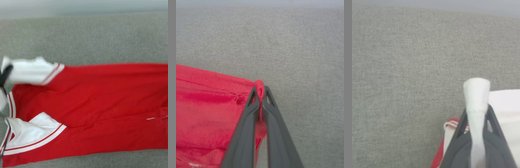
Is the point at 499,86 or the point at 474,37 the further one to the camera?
the point at 474,37

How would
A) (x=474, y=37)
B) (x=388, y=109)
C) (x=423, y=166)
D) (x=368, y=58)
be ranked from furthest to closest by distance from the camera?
(x=474, y=37) > (x=368, y=58) > (x=388, y=109) > (x=423, y=166)

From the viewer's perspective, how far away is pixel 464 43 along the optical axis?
273 mm

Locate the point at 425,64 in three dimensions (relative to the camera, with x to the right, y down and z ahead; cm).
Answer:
(-1.3, -2.4, 24.6)

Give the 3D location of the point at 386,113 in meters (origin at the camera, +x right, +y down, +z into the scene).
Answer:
(-0.050, 0.031, 0.208)

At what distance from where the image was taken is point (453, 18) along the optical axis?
1.002 ft

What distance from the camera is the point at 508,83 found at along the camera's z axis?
235 mm

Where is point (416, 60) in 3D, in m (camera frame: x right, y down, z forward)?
(-0.024, -0.030, 0.249)

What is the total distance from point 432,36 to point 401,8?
0.247 feet

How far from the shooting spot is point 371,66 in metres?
0.240

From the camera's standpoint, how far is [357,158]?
0.185 metres

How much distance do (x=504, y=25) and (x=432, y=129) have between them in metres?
0.225

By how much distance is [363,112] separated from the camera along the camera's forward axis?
0.682ft

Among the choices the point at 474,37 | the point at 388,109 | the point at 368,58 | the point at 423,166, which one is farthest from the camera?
the point at 474,37

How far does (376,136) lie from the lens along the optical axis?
195 millimetres

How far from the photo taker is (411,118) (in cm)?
20.5

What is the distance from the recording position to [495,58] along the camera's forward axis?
259 millimetres

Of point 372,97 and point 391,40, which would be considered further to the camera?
point 391,40

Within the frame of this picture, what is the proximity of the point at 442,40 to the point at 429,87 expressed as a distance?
3.28 inches

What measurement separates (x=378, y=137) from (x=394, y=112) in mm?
29

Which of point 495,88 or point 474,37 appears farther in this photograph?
point 474,37

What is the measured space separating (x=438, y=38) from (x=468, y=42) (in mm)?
44

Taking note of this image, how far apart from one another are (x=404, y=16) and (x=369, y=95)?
13.9 cm
